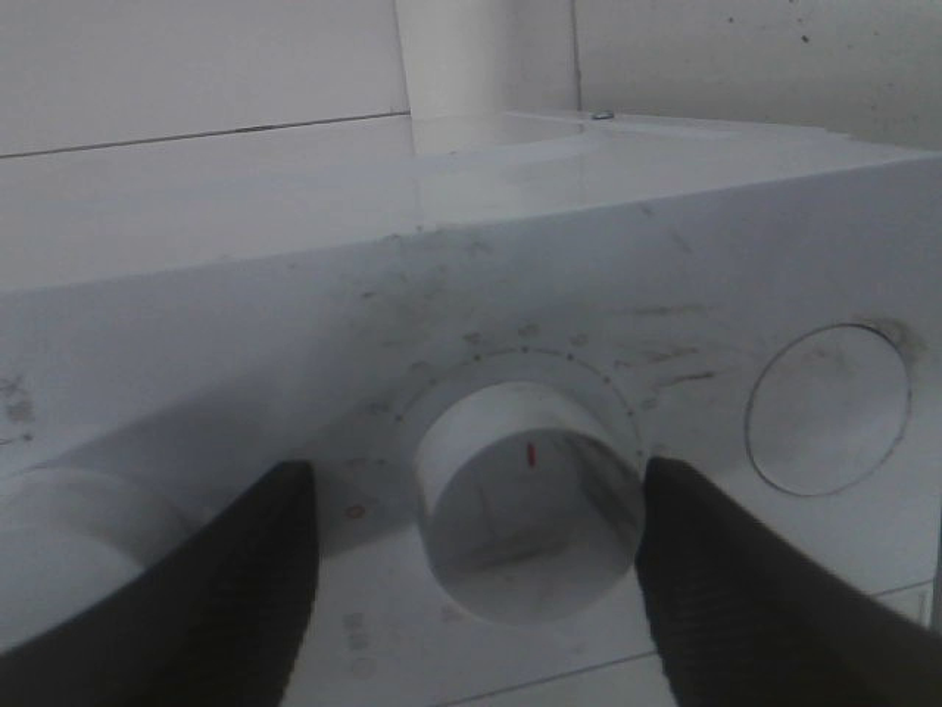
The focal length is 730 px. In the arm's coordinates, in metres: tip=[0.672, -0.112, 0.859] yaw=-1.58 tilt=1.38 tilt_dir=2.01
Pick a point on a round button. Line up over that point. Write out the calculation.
Round button: pixel (829, 405)
Going straight down, the gripper lands at: (472, 516)
Offset right in the picture ≈ -0.011 m (measured parallel to the ground, though from here the point appears right of the landing spot)
Offset up in the picture ≈ -0.003 m
Picture right, in the arm's axes = (cos(yaw), sin(yaw)) = (cos(-1.58), sin(-1.58)) = (-0.009, -1.000)
Picture up, in the arm's axes = (-sin(yaw), cos(yaw)) = (1.000, -0.009)
Move = offset right × picture right + offset up × picture up = -0.011 × (-0.009, -1.000) + (-0.003) × (1.000, -0.009) = (-0.003, 0.011) m
New position = tip + move = (0.672, -0.112) + (-0.003, 0.011) = (0.669, -0.101) m
Length of the move = √((-0.003)² + 0.011²) = 0.011 m
Lined up before moving (within 0.02 m)? 0.011 < 0.02, so yes
